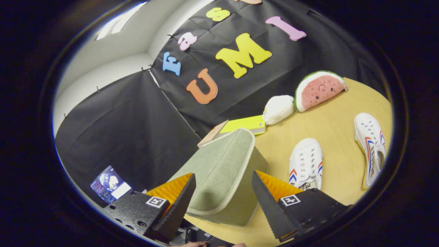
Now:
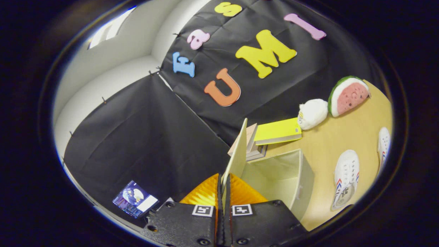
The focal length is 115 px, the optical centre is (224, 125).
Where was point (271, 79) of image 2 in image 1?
[245, 79]
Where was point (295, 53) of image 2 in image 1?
[270, 54]
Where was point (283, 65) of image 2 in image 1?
[257, 66]
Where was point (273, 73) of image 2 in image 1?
[248, 73]
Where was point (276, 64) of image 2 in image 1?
[251, 65]
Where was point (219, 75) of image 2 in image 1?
[200, 74]
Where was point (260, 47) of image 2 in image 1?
[237, 49]
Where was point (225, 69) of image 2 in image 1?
[205, 69]
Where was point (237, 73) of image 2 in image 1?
[215, 73]
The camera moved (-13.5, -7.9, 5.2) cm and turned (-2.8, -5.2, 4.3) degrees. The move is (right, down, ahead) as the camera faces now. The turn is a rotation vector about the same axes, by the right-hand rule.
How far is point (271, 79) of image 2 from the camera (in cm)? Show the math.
In image 1: (245, 79)
Lens distortion: too large to triangulate
Depth ≈ 69.5 cm
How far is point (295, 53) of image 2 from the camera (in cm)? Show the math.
In image 1: (270, 54)
Lens distortion: too large to triangulate
Depth ≈ 48.1 cm
